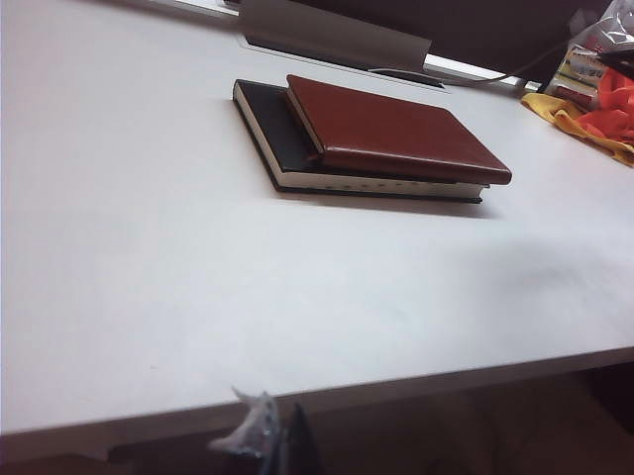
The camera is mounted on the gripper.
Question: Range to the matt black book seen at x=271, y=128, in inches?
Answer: It's 16.2 inches away.

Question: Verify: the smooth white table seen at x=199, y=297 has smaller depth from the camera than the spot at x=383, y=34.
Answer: Yes

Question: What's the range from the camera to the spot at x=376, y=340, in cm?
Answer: 28.2 centimetres from the camera.

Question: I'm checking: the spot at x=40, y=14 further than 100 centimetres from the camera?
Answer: No

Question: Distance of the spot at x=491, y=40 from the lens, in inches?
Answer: Around 35.5 inches.

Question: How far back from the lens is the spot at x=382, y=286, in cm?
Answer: Close to 32.5 centimetres.

